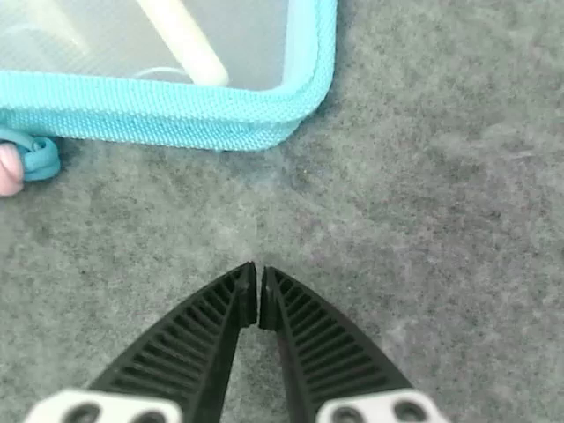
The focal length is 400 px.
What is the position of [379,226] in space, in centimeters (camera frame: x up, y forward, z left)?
(-0.5, 14.1, -3.2)

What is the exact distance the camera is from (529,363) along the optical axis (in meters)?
0.14

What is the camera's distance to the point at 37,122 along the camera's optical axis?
0.400 feet

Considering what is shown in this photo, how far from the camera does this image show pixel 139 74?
14.0 centimetres

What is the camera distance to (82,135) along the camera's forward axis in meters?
0.13

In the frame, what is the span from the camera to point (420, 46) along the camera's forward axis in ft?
0.49

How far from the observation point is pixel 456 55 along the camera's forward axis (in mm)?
150

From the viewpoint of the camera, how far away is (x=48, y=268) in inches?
5.19

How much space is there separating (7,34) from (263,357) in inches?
5.62

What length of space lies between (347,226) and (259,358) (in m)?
0.05

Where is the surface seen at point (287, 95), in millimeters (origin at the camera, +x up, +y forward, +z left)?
(36, 123, 1)

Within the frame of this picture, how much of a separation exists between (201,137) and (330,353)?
0.08 metres

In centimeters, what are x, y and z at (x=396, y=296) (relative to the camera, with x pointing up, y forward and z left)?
(-3.0, 13.9, -3.7)

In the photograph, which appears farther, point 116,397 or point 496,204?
point 496,204

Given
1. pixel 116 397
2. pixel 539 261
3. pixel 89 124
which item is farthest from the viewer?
pixel 539 261

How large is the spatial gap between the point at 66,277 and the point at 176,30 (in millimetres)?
92

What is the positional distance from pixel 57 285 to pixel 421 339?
12.4cm

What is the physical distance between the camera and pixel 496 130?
14.8 centimetres

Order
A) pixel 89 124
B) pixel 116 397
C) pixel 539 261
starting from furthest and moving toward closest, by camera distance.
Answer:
pixel 539 261 → pixel 89 124 → pixel 116 397

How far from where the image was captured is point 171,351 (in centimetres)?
8.7

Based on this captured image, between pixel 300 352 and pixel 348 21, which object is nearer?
pixel 300 352

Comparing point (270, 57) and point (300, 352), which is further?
point (270, 57)

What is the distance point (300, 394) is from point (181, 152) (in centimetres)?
9.2
